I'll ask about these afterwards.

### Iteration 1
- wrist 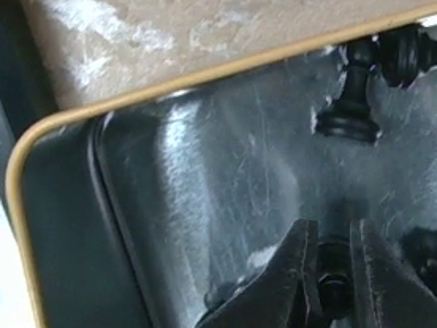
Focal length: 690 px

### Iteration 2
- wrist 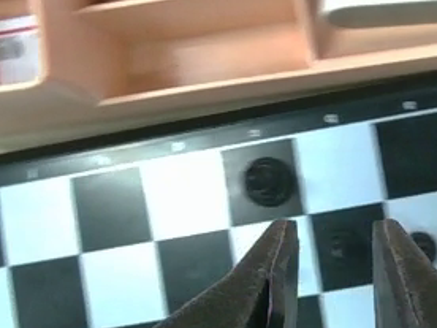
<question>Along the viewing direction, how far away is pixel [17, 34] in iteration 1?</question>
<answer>16 centimeters</answer>
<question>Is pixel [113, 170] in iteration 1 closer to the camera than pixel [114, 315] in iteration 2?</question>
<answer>yes</answer>

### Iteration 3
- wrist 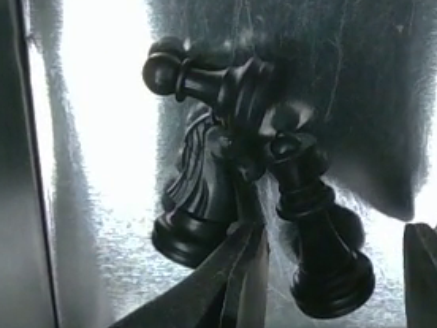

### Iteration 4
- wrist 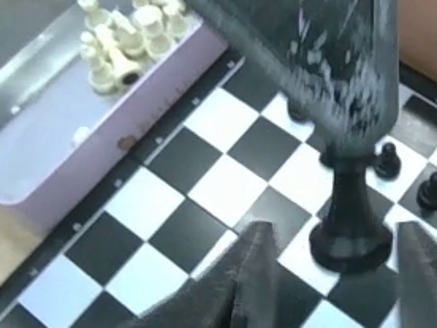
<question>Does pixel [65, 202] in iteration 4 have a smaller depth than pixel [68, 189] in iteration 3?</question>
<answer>no</answer>
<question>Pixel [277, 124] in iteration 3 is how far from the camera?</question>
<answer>14 centimeters</answer>
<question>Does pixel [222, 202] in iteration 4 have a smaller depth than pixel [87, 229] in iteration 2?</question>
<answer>no</answer>
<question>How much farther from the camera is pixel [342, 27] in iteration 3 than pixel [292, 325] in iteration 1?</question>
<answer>4 centimeters</answer>
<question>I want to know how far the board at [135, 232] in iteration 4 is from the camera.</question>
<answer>38 centimeters</answer>
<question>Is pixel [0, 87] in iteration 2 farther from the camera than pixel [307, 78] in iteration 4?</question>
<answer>yes</answer>
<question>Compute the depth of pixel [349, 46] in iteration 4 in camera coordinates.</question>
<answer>12 centimeters</answer>
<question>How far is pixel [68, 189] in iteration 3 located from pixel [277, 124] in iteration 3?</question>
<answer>5 centimeters</answer>
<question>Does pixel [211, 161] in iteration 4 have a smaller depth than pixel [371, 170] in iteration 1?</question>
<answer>no</answer>
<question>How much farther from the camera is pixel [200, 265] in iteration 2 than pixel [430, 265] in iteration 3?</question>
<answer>17 centimeters</answer>
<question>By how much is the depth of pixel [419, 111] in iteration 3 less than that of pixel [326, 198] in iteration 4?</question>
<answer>23 centimeters</answer>
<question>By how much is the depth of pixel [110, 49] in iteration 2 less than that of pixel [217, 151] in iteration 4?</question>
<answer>12 centimeters</answer>
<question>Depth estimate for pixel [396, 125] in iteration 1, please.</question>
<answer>16 centimeters</answer>
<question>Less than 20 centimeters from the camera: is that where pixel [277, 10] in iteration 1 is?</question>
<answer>yes</answer>
